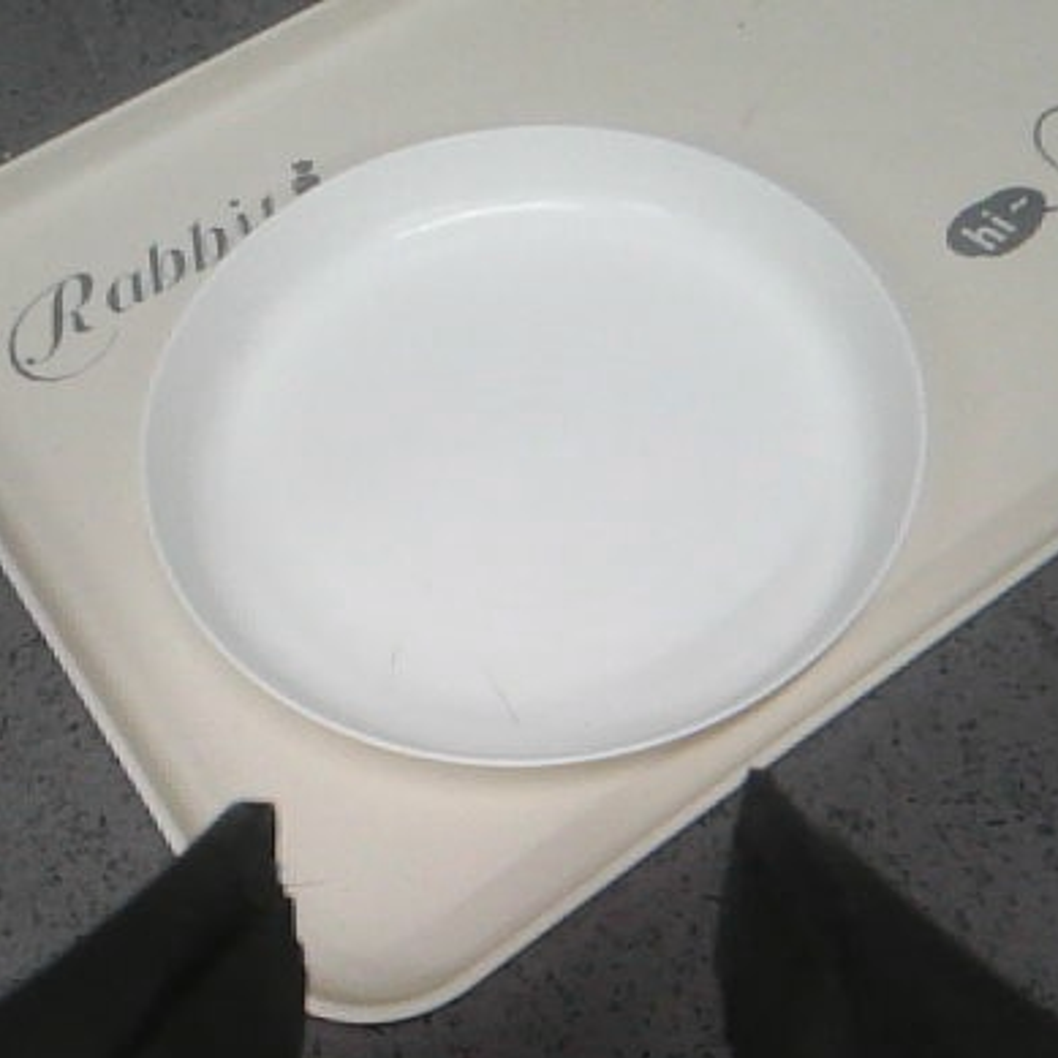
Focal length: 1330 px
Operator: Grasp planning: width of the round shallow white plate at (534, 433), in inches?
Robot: 7.2 in
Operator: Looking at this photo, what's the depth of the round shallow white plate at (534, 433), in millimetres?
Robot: 332 mm
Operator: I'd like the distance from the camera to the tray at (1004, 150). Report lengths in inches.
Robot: 14.4 in
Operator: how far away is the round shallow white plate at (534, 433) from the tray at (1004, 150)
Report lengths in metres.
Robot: 0.156 m
